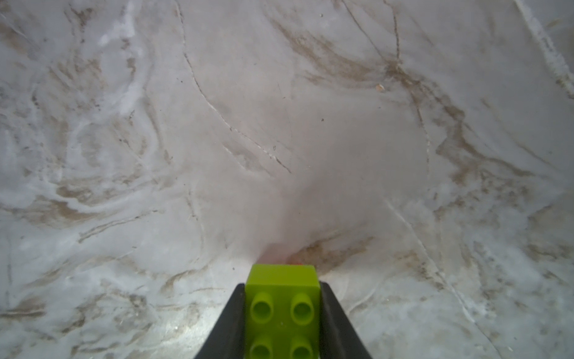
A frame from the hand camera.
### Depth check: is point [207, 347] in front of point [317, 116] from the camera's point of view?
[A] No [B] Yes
B

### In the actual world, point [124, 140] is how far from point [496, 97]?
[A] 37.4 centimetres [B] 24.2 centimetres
B

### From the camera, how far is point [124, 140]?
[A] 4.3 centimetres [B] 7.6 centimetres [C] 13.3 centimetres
C

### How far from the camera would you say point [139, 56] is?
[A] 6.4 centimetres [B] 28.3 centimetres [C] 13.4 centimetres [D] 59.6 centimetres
C

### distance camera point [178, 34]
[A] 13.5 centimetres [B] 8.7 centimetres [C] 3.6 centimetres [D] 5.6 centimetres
A

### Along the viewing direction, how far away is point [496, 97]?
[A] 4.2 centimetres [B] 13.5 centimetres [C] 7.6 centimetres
B

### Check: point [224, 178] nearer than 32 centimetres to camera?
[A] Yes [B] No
A

